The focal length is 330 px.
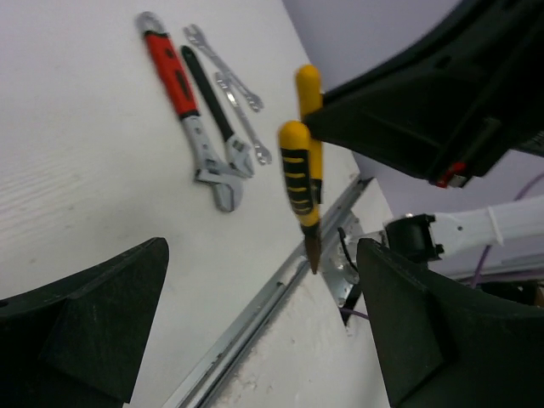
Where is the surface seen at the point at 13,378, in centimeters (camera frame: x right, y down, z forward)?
(-5.2, 3.4, 6.5)

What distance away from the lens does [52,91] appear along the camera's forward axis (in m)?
0.286

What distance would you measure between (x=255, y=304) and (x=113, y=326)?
31.7cm

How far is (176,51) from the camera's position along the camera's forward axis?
418 mm

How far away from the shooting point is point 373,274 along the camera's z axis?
126mm

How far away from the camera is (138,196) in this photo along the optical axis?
322mm

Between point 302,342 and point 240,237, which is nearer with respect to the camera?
point 240,237

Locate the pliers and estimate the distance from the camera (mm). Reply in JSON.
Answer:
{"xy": [301, 175], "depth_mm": 156}

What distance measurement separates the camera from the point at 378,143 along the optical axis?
19.4 centimetres

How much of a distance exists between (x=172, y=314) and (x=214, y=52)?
0.364m

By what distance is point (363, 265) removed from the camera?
14.1cm

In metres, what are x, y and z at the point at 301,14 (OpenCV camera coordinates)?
(0.060, -0.434, 0.735)

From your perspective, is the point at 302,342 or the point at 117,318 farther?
the point at 302,342

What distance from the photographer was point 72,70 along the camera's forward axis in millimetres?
305

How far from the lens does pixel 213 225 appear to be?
0.387 meters

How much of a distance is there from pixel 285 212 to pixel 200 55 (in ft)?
0.826

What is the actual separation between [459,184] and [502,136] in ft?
0.111

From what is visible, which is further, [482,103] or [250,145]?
[250,145]
